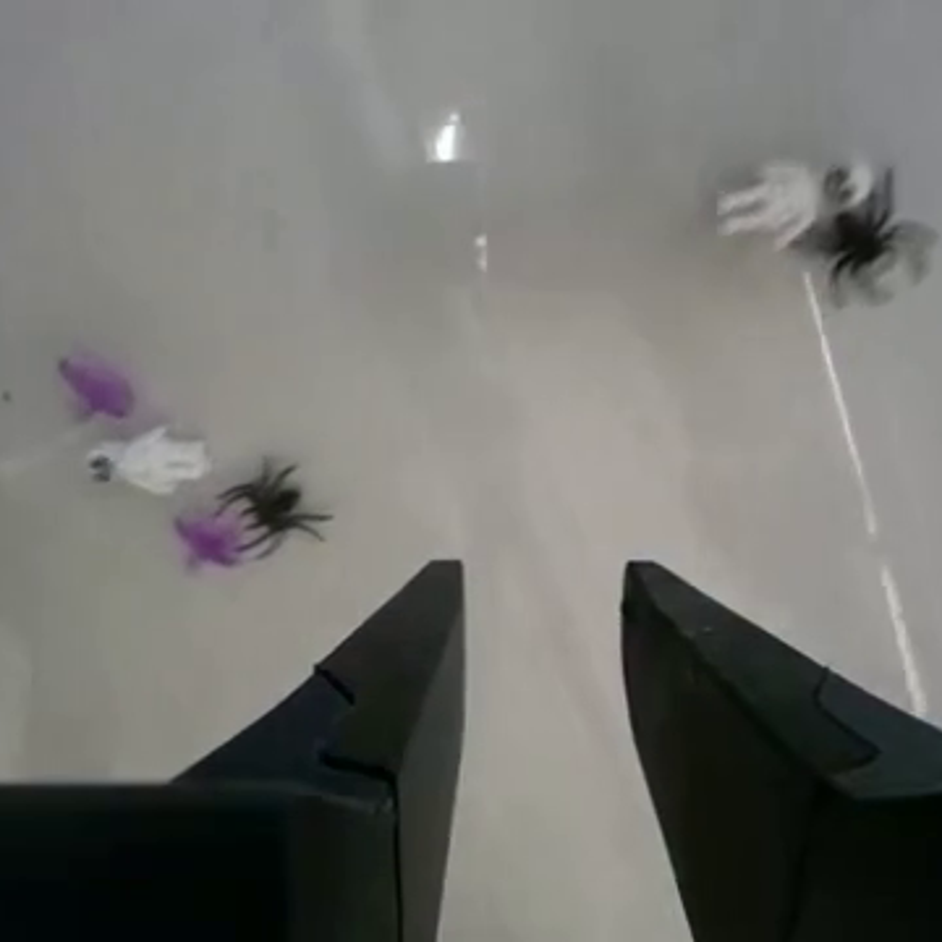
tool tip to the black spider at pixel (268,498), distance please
6.6 inches
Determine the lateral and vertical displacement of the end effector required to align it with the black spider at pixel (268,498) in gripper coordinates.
left by 2.9 inches, down by 1.7 inches
